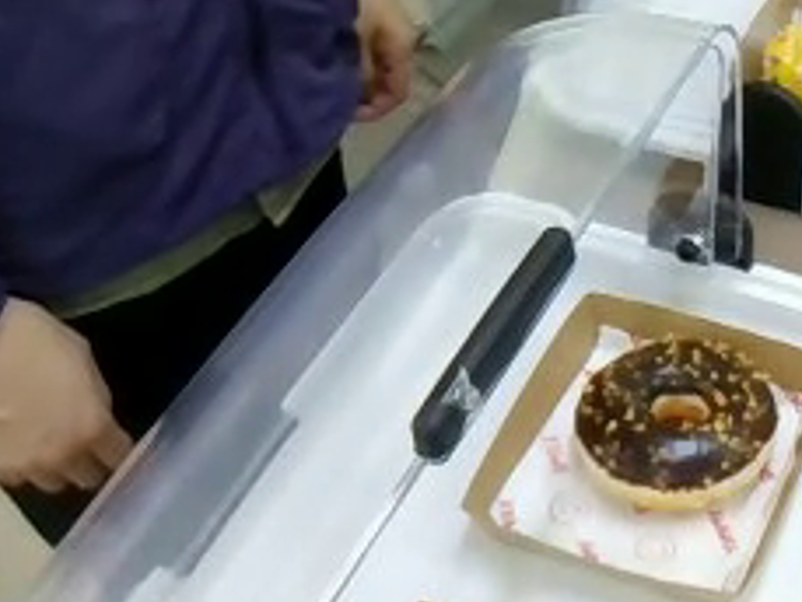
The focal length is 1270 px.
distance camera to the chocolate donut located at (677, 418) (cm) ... 58.3
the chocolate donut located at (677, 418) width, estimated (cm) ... 9.1
